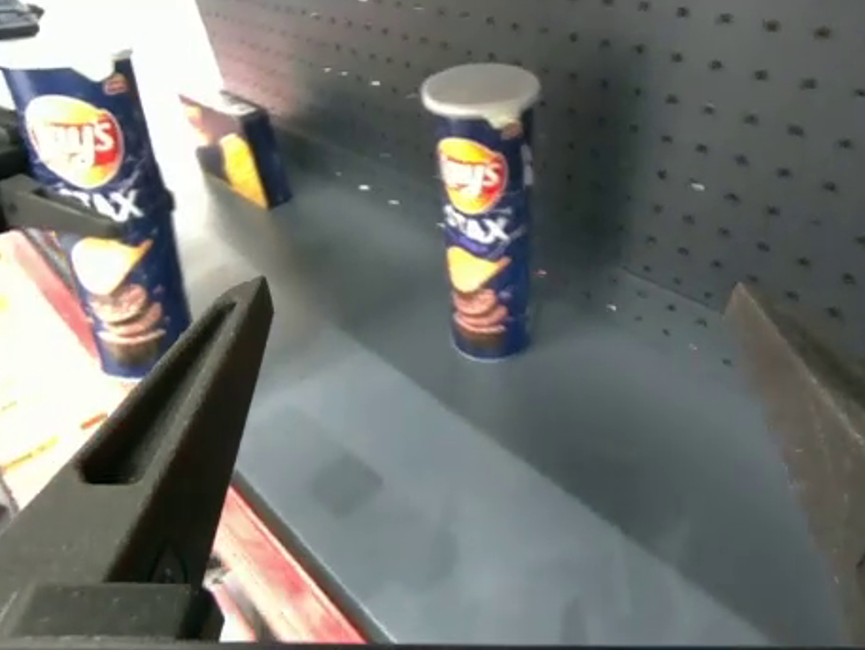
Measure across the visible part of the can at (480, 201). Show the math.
Real size ≈ 20.6 cm
Edge pixels: (480, 65), (480, 359)
Apparent size = 359 - 65 = 294 px
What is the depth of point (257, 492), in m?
0.405
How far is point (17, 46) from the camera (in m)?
0.288
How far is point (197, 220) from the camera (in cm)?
66.2
